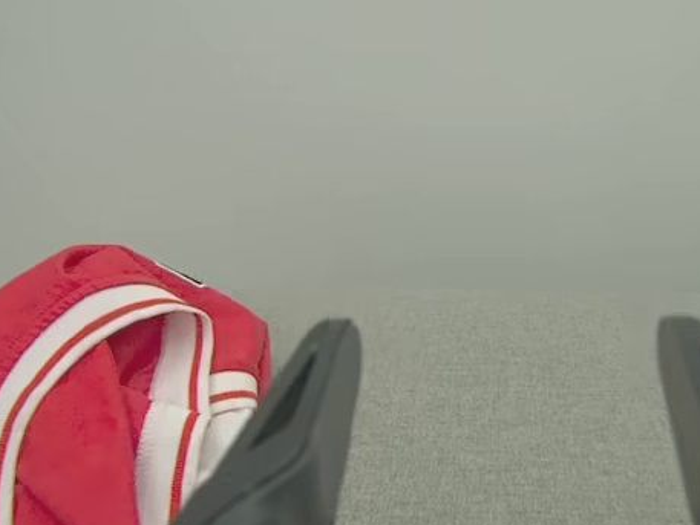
Between pixel (160, 277) and pixel (282, 115), which is further from where the shot was taken? My answer is pixel (282, 115).
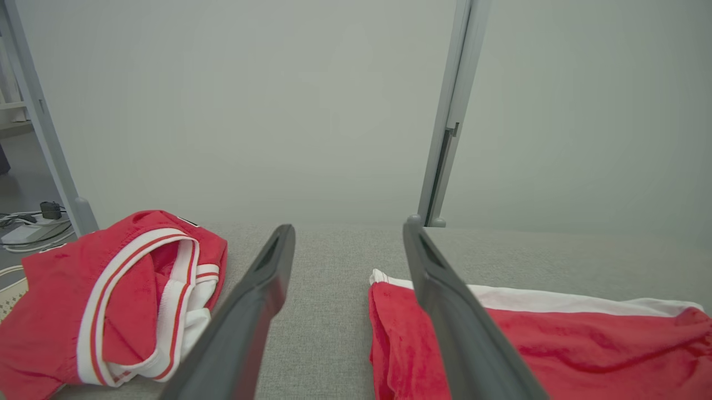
Between pixel (552, 264) and pixel (240, 188), which is further from where the shot was taken? My answer is pixel (240, 188).
